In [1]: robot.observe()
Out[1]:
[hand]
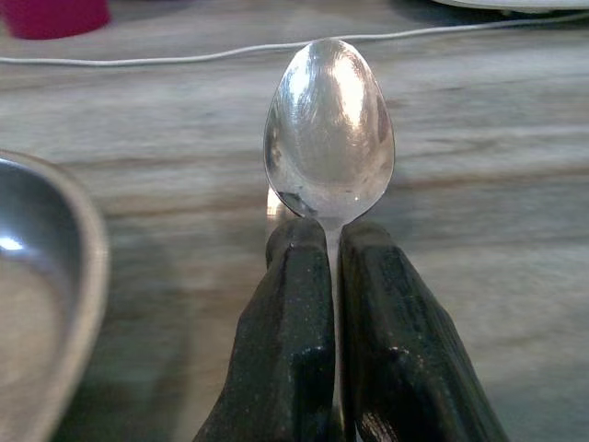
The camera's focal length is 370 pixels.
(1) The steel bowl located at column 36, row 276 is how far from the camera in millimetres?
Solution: 110 mm.
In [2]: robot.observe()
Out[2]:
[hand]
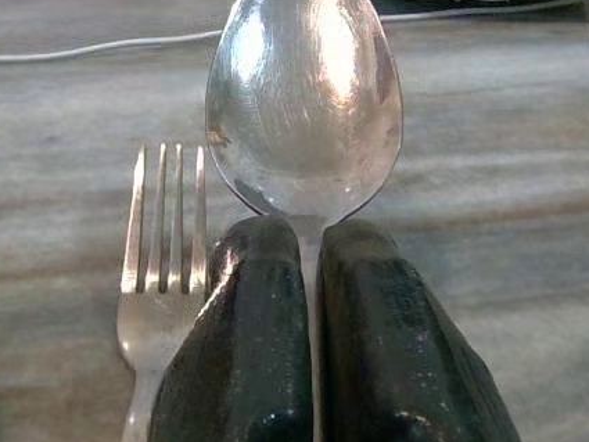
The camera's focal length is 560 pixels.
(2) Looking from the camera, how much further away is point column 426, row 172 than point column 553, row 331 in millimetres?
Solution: 57 mm.
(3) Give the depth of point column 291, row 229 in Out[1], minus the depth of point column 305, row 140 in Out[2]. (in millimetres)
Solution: -24 mm.
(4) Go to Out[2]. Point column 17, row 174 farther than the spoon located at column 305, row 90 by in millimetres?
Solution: 72 mm.
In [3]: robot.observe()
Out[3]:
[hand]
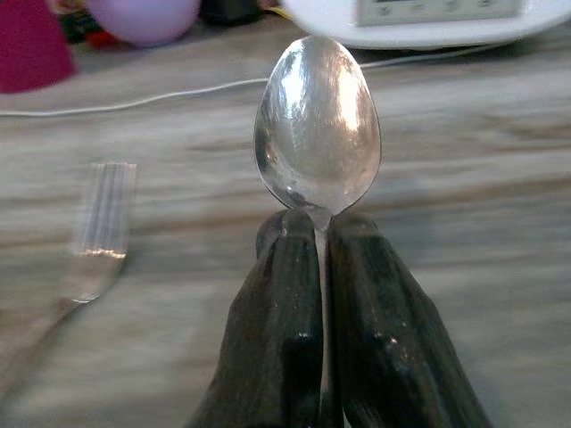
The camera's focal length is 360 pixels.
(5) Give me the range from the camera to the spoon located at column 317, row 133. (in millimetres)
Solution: 124 mm.
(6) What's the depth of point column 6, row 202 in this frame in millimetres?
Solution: 204 mm.
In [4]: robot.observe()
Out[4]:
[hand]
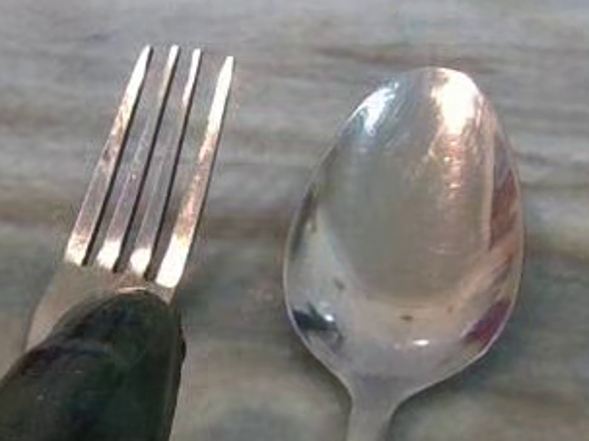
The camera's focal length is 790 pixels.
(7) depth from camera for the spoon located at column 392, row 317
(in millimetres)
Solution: 124 mm.
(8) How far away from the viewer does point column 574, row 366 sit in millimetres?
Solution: 125 mm.
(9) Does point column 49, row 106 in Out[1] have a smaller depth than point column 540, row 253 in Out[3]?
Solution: No.
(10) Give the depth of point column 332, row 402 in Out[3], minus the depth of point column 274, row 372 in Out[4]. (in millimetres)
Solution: -56 mm.
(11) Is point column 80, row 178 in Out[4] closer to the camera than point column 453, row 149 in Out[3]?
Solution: Yes.
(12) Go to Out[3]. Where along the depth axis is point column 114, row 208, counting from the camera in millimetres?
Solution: 188 mm.
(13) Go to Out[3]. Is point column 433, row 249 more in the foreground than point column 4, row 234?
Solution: Yes.
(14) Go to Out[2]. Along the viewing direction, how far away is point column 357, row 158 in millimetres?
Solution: 121 mm.
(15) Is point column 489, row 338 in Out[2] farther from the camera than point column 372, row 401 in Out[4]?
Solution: Yes.
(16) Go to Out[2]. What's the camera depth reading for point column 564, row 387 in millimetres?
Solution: 142 mm.
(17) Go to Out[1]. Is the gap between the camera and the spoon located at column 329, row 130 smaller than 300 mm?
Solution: Yes.
